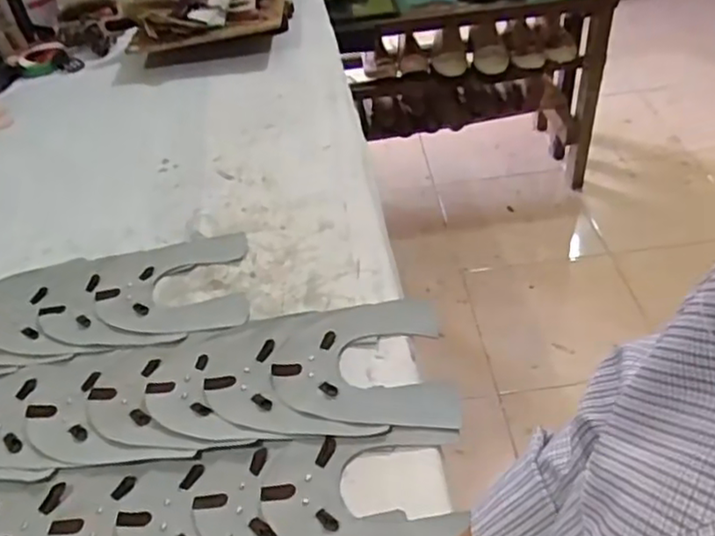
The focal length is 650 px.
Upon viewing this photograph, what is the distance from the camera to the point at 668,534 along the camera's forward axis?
20.1 cm

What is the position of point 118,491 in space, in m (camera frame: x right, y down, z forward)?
(-0.196, 0.183, 0.535)

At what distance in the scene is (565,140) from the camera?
190.2 cm

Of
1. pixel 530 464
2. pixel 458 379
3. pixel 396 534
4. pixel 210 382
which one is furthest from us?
pixel 458 379

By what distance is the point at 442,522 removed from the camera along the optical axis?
19.18 inches

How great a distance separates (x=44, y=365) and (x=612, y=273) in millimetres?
1481

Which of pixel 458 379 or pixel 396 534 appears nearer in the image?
pixel 396 534

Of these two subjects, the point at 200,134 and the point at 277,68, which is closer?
the point at 200,134

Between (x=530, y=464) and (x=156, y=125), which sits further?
(x=156, y=125)

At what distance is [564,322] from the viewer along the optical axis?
1.616 m

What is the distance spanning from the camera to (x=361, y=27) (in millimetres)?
1498

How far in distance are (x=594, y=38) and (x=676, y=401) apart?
1631 mm

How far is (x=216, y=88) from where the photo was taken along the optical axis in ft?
3.355

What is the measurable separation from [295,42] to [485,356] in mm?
833

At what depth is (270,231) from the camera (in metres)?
0.772

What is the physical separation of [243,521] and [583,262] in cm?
146.5

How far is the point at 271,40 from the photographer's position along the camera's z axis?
117.5 cm

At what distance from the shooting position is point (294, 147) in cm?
89.8

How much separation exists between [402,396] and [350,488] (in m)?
0.095

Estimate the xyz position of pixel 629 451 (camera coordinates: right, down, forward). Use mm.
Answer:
(100, 67, 241)

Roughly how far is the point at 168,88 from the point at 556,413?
1027 mm

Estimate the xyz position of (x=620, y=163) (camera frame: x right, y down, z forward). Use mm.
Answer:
(841, -333, 2090)

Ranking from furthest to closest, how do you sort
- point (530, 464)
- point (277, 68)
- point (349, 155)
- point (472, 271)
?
1. point (472, 271)
2. point (277, 68)
3. point (349, 155)
4. point (530, 464)
